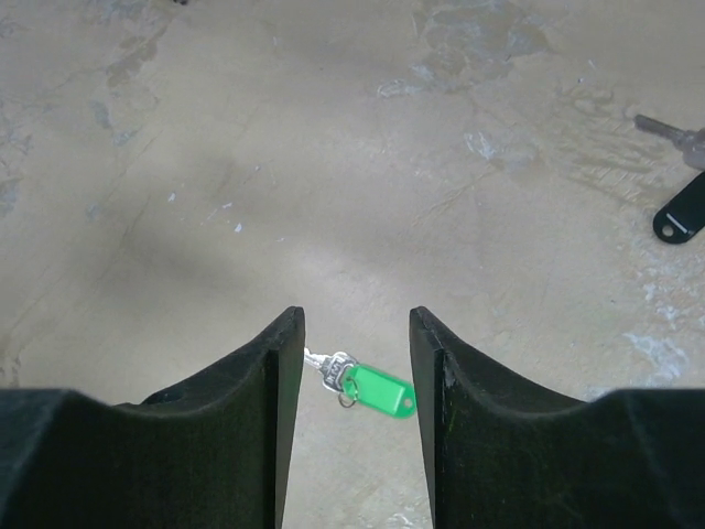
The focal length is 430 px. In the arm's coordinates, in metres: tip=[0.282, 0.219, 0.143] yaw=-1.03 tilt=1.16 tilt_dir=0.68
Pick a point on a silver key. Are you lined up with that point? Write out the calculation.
Silver key: pixel (334, 366)
Where the gripper would land, going straight down: (422, 343)
Offset right in the picture ≈ -0.058 m
Offset up in the picture ≈ -0.013 m
Picture right, in the arm's axes = (cos(yaw), sin(yaw)) = (cos(-1.03), sin(-1.03)) = (0.515, -0.857)
Picture up, in the arm's axes = (-sin(yaw), cos(yaw)) = (0.857, 0.515)
Move = offset right × picture right + offset up × picture up = -0.058 × (0.515, -0.857) + (-0.013) × (0.857, 0.515) = (-0.041, 0.043) m
New position = tip + move = (0.282, 0.219) + (-0.041, 0.043) = (0.241, 0.262) m
Distance to move = √((-0.041)² + 0.043²) = 0.059 m
Lined up (within 0.02 m)? 0.059 ≥ 0.02, so no
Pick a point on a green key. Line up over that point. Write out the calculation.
Green key: pixel (368, 386)
Where the gripper would land, going straight down: (422, 343)
Offset right in the picture ≈ -0.034 m
Offset up in the picture ≈ -0.025 m
Picture right, in the arm's axes = (cos(yaw), sin(yaw)) = (cos(-1.03), sin(-1.03)) = (0.515, -0.857)
Picture up, in the arm's axes = (-sin(yaw), cos(yaw)) = (0.857, 0.515)
Move = offset right × picture right + offset up × picture up = -0.034 × (0.515, -0.857) + (-0.025) × (0.857, 0.515) = (-0.039, 0.016) m
New position = tip + move = (0.282, 0.219) + (-0.039, 0.016) = (0.243, 0.235) m
Distance to move = √((-0.039)² + 0.016²) = 0.042 m
Lined up before the move (within 0.02 m)? 0.042 ≥ 0.02, so no
